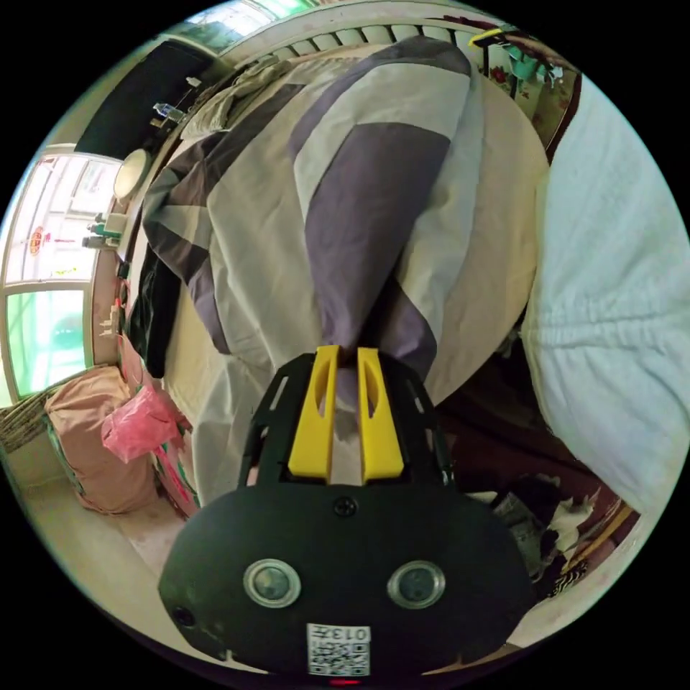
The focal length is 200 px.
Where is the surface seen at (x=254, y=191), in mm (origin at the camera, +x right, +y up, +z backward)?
(-136, 229, -220)

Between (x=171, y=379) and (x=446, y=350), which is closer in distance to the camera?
(x=446, y=350)

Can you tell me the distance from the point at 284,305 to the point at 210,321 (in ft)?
0.382

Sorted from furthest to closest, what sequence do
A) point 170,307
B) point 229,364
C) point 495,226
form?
point 170,307 > point 229,364 > point 495,226

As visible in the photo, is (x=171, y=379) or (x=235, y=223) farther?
(x=171, y=379)

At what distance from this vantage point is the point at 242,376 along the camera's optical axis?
0.216m

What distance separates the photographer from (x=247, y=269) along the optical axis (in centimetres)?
21.7

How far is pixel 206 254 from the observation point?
0.267 meters

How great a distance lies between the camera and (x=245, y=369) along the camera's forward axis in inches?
8.61

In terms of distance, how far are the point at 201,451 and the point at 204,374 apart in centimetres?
18.2

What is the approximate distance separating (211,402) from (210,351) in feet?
0.452

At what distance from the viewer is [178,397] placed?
37.2 cm

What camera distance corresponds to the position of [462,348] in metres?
0.183

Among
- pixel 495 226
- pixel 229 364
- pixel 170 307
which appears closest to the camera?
pixel 495 226

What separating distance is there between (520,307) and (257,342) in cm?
28.9

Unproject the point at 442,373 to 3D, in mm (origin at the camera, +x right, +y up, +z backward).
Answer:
(96, -24, -193)

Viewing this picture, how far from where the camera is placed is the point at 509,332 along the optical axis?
0.554 ft

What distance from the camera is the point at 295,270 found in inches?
8.34

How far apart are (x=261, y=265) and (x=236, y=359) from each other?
11.5 cm

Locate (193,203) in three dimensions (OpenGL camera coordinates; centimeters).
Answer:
(-27.6, 26.0, -23.7)

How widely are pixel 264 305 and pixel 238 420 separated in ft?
0.437

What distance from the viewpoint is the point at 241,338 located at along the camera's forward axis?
0.730 feet

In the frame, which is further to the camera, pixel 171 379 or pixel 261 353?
pixel 171 379
